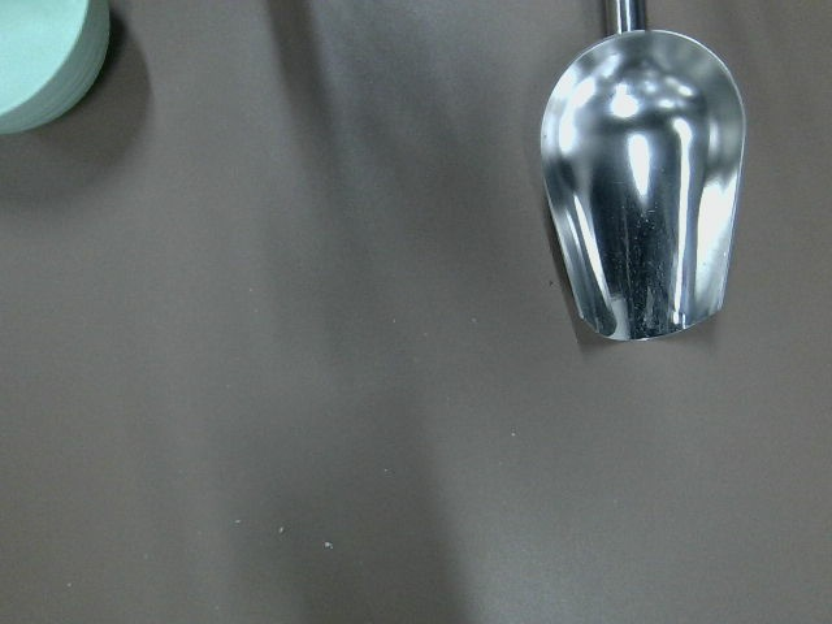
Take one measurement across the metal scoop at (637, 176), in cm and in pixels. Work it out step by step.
True size ≈ 14.7 cm
Edge pixels: (619, 339), (654, 31)
Size in pixels = √((654 − 619)² + (339 − 31)²) = 310 px
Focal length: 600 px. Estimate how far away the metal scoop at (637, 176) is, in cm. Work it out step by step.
Distance = focal length × true size / size in pixels = 600 × 14.7 / 310 = 28.5 cm
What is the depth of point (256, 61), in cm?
34.7
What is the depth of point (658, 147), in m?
0.29
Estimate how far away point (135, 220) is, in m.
0.34
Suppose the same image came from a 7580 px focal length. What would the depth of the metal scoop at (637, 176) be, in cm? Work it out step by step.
Distance = focal length × true size / size in pixels = 7580 × 14.7 / 310 = 359.4 cm
